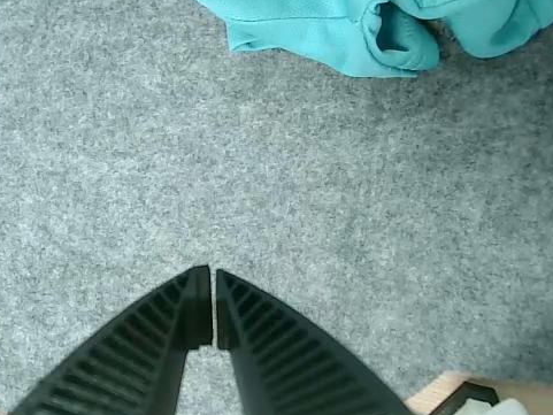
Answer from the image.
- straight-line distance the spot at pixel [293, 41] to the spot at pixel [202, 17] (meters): 0.053
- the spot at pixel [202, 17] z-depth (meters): 0.244
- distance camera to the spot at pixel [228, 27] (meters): 0.228
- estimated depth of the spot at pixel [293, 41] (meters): 0.220
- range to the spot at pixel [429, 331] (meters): 0.244
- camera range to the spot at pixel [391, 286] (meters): 0.245
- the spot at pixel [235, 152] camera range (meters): 0.251
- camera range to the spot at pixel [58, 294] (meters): 0.280
